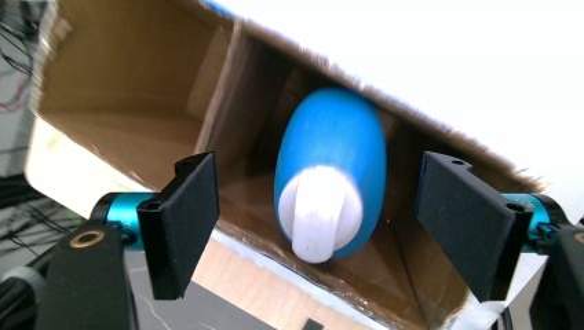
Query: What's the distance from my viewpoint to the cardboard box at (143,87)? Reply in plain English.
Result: The depth is 25.1 cm.
